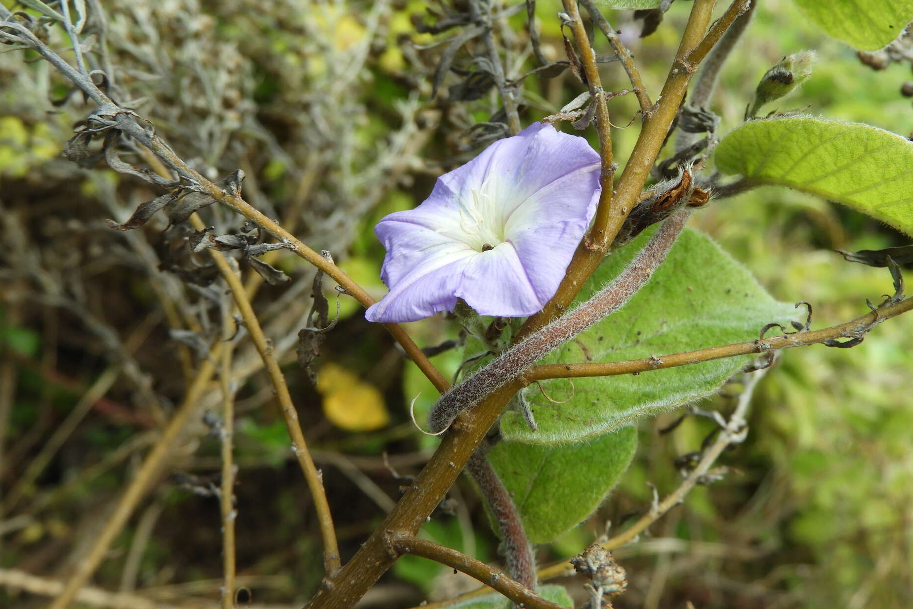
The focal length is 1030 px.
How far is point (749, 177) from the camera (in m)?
0.23
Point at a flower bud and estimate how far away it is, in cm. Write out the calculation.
Position in the image: (782, 78)
Opposite edges: (746, 115), (814, 52)
Apparent size = √((814 − 746)² + (115 − 52)²) = 93 px
True size ≈ 2.0 cm
Depth = focal length × true size ÷ apparent size = 1030 × 2.0 ÷ 93 = 22.2 cm
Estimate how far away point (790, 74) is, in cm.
21.6
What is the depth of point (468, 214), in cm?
23.5
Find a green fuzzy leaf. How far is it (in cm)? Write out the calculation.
Position in the image: (653, 330)
Opposite edges: (507, 438), (748, 272)
Apparent size = √((748 − 507)² + (438 − 272)²) = 293 px
True size ≈ 6.6 cm
Depth = focal length × true size ÷ apparent size = 1030 × 6.6 ÷ 293 = 23.2 cm
